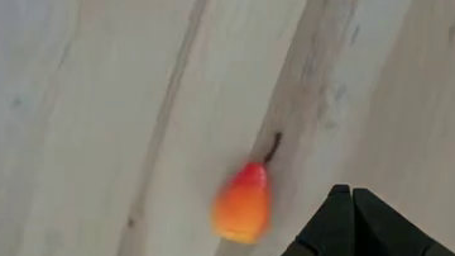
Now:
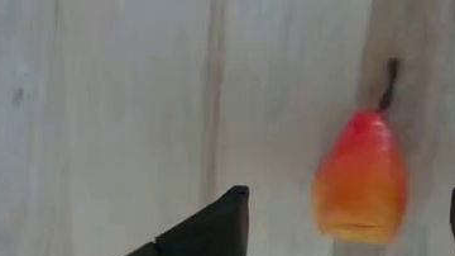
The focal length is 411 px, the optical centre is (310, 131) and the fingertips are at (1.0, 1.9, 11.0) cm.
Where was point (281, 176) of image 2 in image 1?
[195, 192]
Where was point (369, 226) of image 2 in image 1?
[243, 232]
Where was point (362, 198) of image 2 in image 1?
[241, 214]
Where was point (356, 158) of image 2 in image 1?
[243, 190]
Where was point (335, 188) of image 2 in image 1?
[227, 205]
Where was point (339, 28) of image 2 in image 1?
[249, 108]
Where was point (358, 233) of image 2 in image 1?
[236, 235]
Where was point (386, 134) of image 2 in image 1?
[264, 178]
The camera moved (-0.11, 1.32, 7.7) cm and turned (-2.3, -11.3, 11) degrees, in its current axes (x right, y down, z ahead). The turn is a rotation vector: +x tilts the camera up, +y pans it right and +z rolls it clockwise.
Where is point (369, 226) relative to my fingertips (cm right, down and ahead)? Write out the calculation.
In image 1: (243, 232)
Lens distortion: small
Without the rotation = (243, 232) rotated by (2.3, 11.3, -11) degrees = (343, 217)
Shift in x = 343 - 369 = -26 px
Pixels from centre = 343 - 310 = 33 px
Depth = (focal length * move right - pixels from centre * move ahead) / shift = (411 * (-0.11) - 33 * 7.7) / (-26) = (-45.21 - 254.1) / (-26) = -299.31 / (-26) = 11.5 cm
Right of the camera = (x - centre x) * depth / focal length = (369 - 310) * 11.5 / 411 = 1.7 cm
Down from the camera = (y - centre y) * depth / focal length = (226 - 131) * 11.5 / 411 = 2.7 cm
From the fingertips = (right, down, depth) - fingertips = (1.7, 2.7, 11.5) - (1.0, 1.9, 11.0) = (0.7, 0.8, 0.5) cm
Between the fingers? yes
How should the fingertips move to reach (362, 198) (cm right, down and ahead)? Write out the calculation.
In image 1: (241, 214)
Lens distortion: small
Without the rotation = (241, 214) rotated by (2.3, 11.3, -11) degrees = (338, 200)
Shift in x = 338 - 362 = -24 px
Pixels from centre = 338 - 310 = 28 px
Depth = (focal length * move right - pixels from centre * move ahead) / shift = (411 * (-0.11) - 28 * 7.7) / (-24) = (-45.21 - 215.6) / (-24) = -260.81 / (-24) = 10.9 cm
Right of the camera = (x - centre x) * depth / focal length = (362 - 310) * 10.9 / 411 = 1.4 cm
Down from the camera = (y - centre y) * depth / focal length = (198 - 131) * 10.9 / 411 = 1.8 cm
From the fingertips = (right, down, depth) - fingertips = (1.4, 1.8, 10.9) - (1.0, 1.9, 11.0) = (0.4, -0.1, -0.1) cm
Between the fingers? yes
